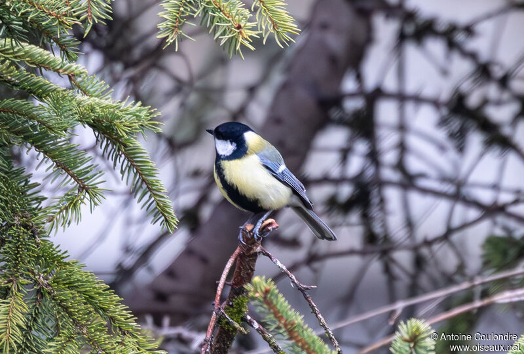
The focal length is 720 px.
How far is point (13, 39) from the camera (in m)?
0.479
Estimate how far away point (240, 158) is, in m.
0.628
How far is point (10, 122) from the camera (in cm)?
48.8
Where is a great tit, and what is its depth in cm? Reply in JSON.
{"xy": [260, 178], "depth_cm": 61.8}
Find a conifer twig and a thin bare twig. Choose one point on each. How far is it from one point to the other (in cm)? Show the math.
Conifer twig: at (236, 285), depth ≈ 50.5 cm
Thin bare twig: at (217, 300), depth ≈ 47.0 cm
Offset in the image plane ≈ 1.2 cm
Depth offset = 50.5 - 47.0 = 3.5 cm
Distance = √(offset in the image plane² + depth offset²) = √(1.2² + 3.5²) = 3.7 cm
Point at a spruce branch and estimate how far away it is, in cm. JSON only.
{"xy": [306, 296], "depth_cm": 45.7}
